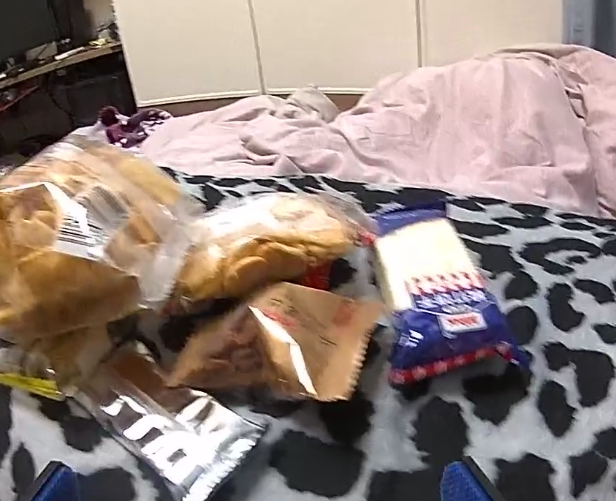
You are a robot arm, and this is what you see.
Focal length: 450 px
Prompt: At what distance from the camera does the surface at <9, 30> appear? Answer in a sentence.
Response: The depth is 1.485 metres.

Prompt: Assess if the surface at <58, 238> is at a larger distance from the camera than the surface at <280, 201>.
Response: no

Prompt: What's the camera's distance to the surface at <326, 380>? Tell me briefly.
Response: Roughly 0.142 metres.

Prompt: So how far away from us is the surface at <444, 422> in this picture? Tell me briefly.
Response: 0.155 metres.

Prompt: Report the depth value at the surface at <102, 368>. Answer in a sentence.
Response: That's 0.171 metres.

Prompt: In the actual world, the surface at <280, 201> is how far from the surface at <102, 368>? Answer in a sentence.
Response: I get 0.118 metres.

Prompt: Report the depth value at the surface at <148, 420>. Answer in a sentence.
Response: That's 0.146 metres.

